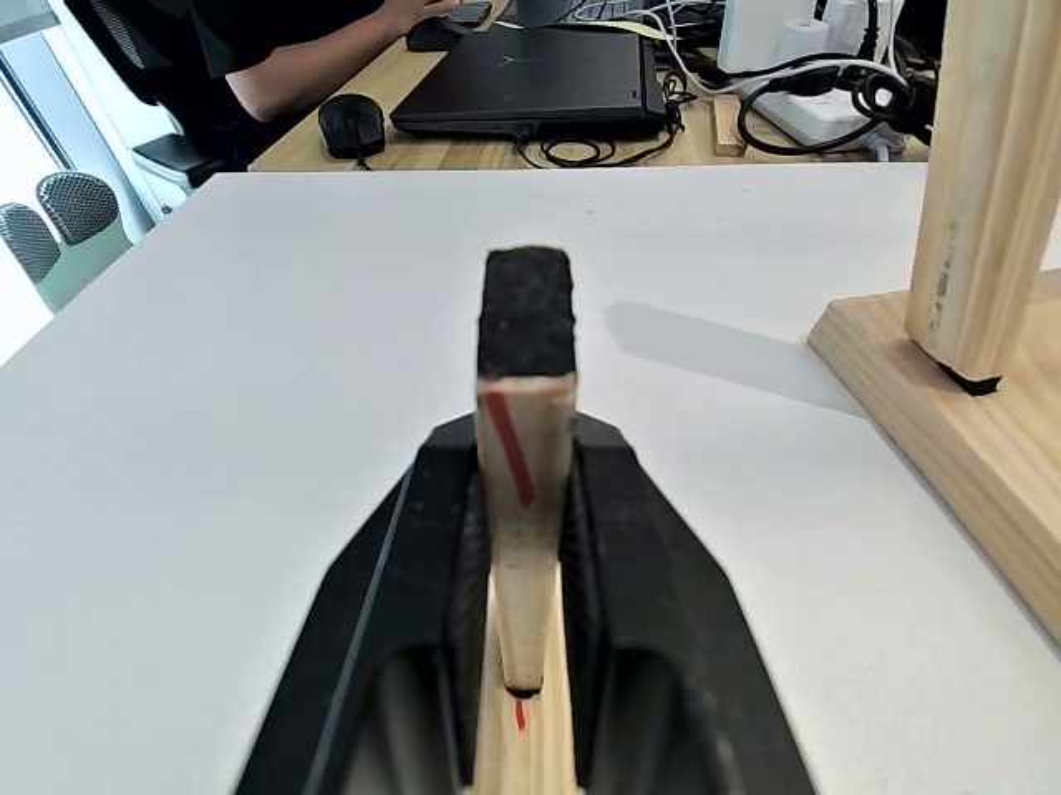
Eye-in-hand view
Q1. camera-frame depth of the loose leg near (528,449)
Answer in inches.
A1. 3

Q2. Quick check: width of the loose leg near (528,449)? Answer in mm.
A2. 13

